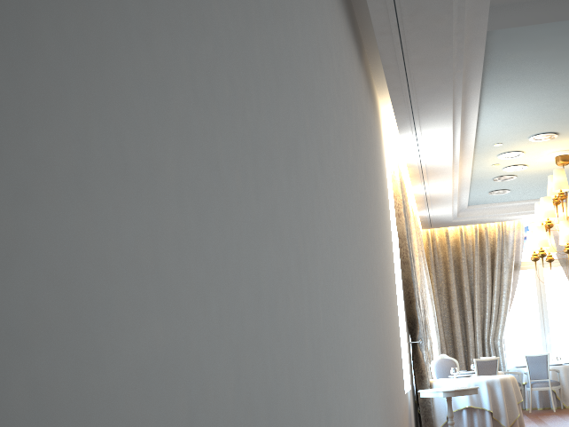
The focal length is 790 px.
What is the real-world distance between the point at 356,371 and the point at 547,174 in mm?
10167

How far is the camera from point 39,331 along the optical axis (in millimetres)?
1232

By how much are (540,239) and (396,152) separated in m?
2.75

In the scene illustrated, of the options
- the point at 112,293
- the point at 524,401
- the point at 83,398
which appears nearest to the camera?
the point at 83,398

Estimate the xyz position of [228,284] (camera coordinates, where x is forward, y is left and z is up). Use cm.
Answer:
(231, 17, -21)

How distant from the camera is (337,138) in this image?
5.32m

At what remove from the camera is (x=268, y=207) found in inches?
117

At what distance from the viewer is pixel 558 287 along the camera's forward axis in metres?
23.5

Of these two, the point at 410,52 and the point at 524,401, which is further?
the point at 524,401

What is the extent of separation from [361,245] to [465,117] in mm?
4662

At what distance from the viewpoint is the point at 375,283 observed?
7.11 metres

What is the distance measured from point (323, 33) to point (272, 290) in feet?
8.92

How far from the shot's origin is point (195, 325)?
1978 millimetres

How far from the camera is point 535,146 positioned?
1219 cm

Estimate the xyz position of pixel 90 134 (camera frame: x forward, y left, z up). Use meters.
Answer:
(1.50, 0.36, 0.15)

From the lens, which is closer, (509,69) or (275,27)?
(275,27)

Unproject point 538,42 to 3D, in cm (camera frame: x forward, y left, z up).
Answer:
(805, -260, 174)

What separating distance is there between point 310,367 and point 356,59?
4517 millimetres

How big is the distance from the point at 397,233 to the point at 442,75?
385 cm

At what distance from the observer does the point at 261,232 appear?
2.82 metres

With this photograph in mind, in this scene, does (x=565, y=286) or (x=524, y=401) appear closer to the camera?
(x=524, y=401)

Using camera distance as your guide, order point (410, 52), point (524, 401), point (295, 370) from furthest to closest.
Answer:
1. point (524, 401)
2. point (410, 52)
3. point (295, 370)

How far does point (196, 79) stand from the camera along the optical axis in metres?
2.22
